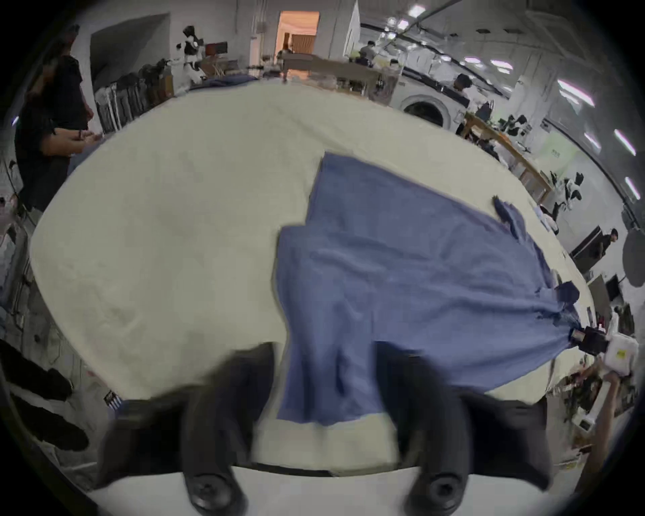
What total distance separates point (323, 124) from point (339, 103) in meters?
0.29

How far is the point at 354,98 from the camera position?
65.7 centimetres

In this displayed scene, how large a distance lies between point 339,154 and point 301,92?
53.7cm

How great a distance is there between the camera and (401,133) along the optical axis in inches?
17.63

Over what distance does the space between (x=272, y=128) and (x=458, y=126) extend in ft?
5.23

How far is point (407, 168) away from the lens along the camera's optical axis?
1.057ft

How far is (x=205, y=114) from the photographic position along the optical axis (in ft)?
1.10

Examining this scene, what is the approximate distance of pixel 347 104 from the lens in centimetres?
53.9

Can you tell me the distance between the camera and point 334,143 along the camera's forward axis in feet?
1.04

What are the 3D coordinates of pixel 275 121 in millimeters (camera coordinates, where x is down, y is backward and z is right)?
(-297, -337, -103)

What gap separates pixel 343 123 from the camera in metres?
0.39

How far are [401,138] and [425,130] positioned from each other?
0.30m

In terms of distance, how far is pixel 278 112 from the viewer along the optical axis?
37.5 cm

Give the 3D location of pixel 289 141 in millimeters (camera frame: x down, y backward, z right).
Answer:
(-205, -293, -58)

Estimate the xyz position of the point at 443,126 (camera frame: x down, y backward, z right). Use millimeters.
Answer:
(-1053, -1085, 961)

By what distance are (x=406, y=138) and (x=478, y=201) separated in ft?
0.84

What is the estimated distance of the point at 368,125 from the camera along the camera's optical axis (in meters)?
0.42

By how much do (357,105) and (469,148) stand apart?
599 mm
